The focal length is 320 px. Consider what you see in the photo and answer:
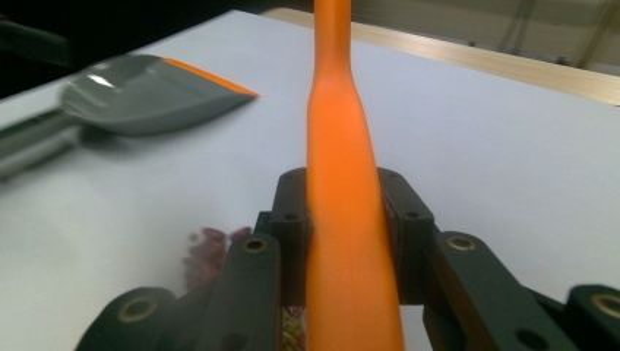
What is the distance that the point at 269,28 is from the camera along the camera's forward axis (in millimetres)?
472

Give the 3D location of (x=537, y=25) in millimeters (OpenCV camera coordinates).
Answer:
(814, -533, 1126)

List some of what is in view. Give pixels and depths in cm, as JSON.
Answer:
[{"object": "brush", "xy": [348, 242], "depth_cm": 7.7}]

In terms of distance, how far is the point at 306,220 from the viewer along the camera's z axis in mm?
81

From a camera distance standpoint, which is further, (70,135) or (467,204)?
(70,135)

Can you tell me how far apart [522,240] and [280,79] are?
275 mm

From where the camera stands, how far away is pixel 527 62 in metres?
0.374

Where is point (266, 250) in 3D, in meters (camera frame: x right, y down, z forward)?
(-0.009, 0.016, 0.068)

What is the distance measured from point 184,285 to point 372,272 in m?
0.148

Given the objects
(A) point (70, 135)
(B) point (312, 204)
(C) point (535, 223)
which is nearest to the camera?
(B) point (312, 204)

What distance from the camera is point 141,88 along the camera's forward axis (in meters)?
0.370

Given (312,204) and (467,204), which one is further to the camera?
(467,204)

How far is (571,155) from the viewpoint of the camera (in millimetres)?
231

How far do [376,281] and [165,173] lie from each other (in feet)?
0.765

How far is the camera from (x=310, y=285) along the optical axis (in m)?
0.075

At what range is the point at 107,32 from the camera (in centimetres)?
69.6

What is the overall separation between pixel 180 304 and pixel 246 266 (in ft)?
0.047

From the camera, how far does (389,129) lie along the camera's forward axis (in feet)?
0.895
